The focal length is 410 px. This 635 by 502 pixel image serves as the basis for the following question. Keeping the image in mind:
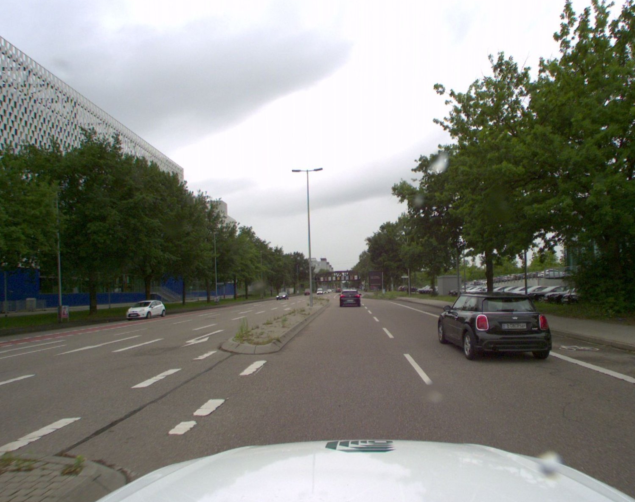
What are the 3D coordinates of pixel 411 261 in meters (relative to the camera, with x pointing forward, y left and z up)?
(48.05, -11.32, -1.30)

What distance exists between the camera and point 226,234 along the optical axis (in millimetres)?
66653

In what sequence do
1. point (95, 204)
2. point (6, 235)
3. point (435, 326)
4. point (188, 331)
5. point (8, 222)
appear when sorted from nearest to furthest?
1. point (435, 326)
2. point (188, 331)
3. point (6, 235)
4. point (8, 222)
5. point (95, 204)

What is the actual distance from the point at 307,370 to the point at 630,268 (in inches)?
663

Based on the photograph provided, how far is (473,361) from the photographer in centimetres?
809

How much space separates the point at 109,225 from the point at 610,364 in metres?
35.6

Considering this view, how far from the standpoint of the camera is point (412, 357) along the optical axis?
8708mm

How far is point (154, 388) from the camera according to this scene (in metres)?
6.57

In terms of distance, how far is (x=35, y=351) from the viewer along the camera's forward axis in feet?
46.1

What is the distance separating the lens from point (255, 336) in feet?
39.2

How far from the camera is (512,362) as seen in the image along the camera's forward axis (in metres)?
7.92

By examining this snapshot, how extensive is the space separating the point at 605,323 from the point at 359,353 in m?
9.88

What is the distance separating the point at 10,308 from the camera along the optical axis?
155 ft

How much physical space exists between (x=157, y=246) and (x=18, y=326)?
40.7ft

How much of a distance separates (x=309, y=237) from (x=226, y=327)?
13.9 meters

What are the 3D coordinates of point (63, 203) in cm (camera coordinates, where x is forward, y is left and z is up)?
(3630, 2065, 369)

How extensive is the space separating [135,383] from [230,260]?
60.0m

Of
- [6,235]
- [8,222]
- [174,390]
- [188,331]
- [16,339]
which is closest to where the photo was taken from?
[174,390]

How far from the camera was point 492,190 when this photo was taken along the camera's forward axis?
54.5 feet

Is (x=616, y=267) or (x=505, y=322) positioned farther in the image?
(x=616, y=267)

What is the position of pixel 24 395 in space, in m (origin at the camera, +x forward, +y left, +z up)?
(6.91, 4.66, -2.32)

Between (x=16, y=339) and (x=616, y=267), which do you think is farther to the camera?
(x=16, y=339)

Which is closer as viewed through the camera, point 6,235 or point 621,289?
point 621,289
